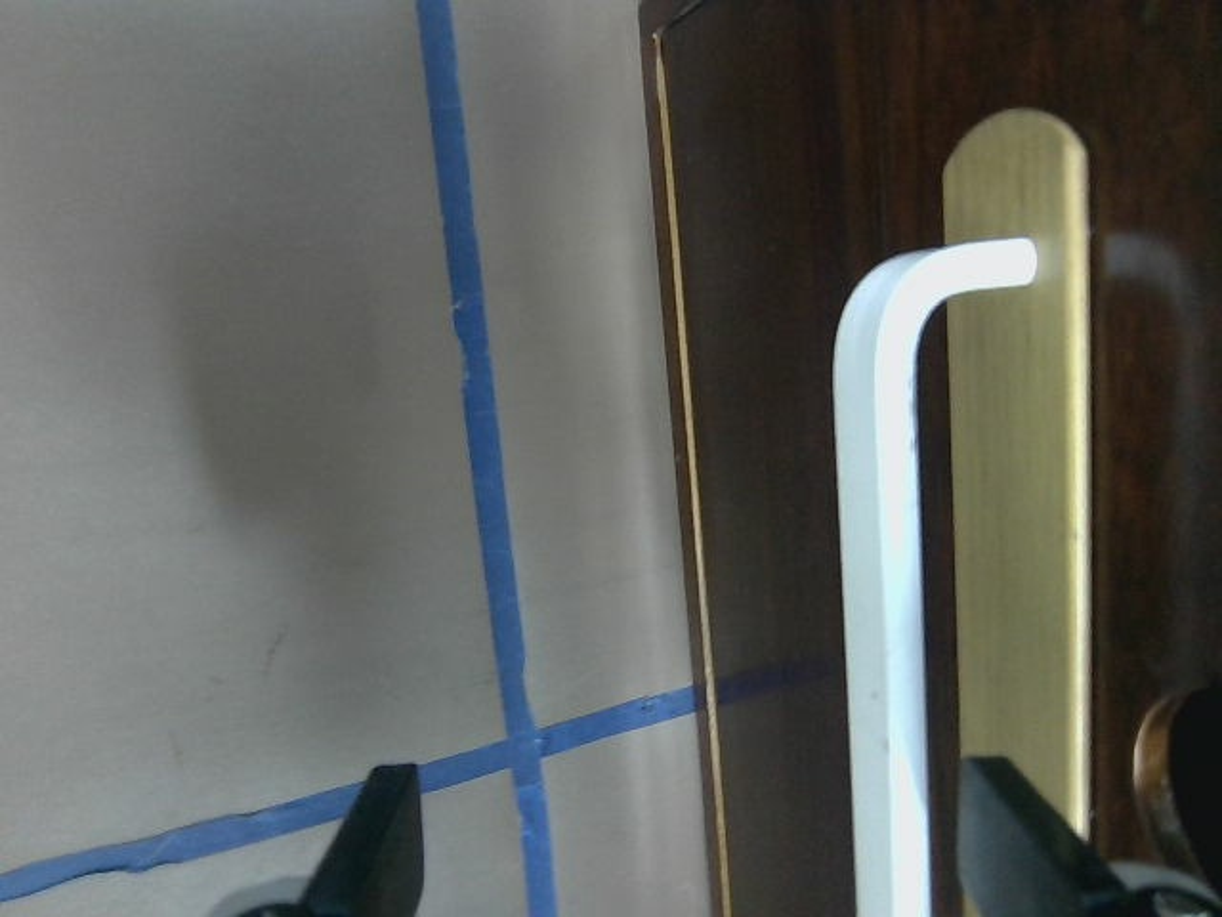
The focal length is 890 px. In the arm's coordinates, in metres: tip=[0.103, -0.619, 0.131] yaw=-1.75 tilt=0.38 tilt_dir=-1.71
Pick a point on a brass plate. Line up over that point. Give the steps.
Brass plate: pixel (1016, 172)
Spot straight below the gripper: (499, 605)
Gap right in the picture: about 0.048 m
Gap up in the picture: about 0.104 m
Picture right, in the arm's axes = (cos(yaw), sin(yaw)) = (cos(-1.75), sin(-1.75)) = (-0.178, -0.984)
Picture up, in the arm's axes = (-sin(yaw), cos(yaw)) = (0.984, -0.178)
Move = gap right * picture right + gap up * picture up = 0.048 * (-0.178, -0.984) + 0.104 * (0.984, -0.178) = (0.094, -0.066) m
New position = tip + move = (0.103, -0.619) + (0.094, -0.066) = (0.197, -0.685) m
Length of the move = sqrt(0.094^2 + (-0.066)^2) = 0.115 m
Already lined up (within 0.02 m)? 0.115 >= 0.02, so no
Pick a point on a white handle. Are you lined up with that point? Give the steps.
White handle: pixel (888, 306)
Spot straight below the gripper: (499, 605)
Gap right in the picture: about 0.023 m
Gap up in the picture: about 0.082 m
Picture right, in the arm's axes = (cos(yaw), sin(yaw)) = (cos(-1.75), sin(-1.75)) = (-0.178, -0.984)
Picture up, in the arm's axes = (-sin(yaw), cos(yaw)) = (0.984, -0.178)
Move = gap right * picture right + gap up * picture up = 0.023 * (-0.178, -0.984) + 0.082 * (0.984, -0.178) = (0.077, -0.037) m
New position = tip + move = (0.103, -0.619) + (0.077, -0.037) = (0.180, -0.656) m
Length of the move = sqrt(0.077^2 + (-0.037)^2) = 0.085 m
Lined up (within 0.02 m)? 0.085 >= 0.02, so no
